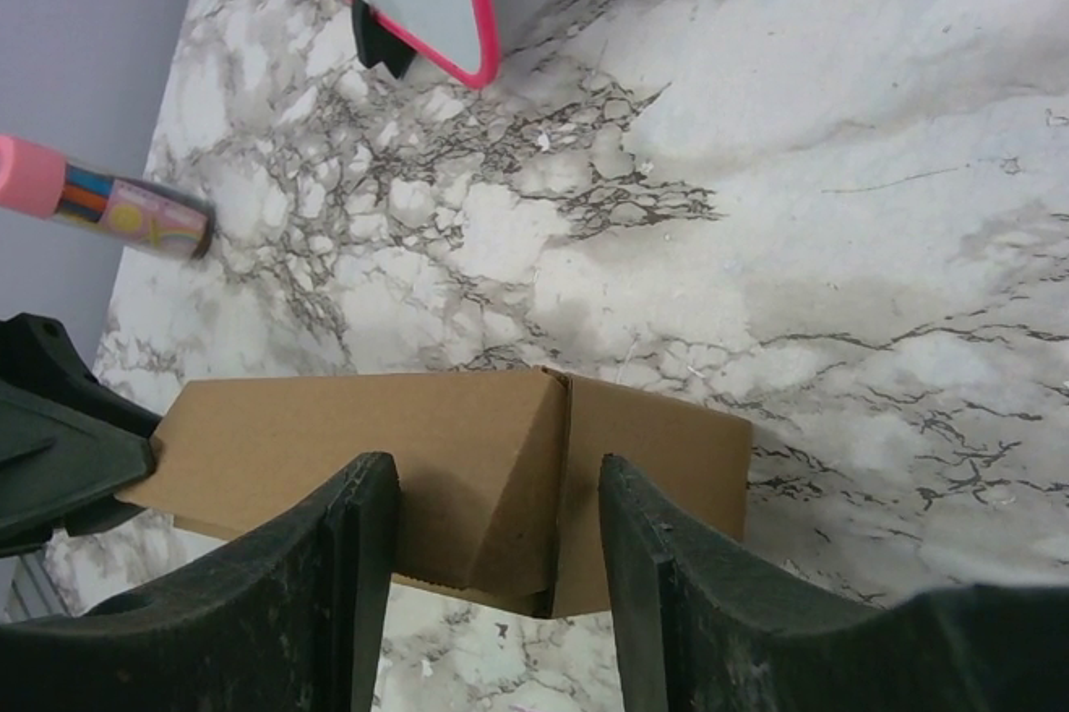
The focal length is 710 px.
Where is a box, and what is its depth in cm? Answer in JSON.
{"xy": [500, 437], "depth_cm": 14.5}
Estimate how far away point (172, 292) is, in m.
0.518
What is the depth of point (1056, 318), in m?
0.168
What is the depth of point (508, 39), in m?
0.313
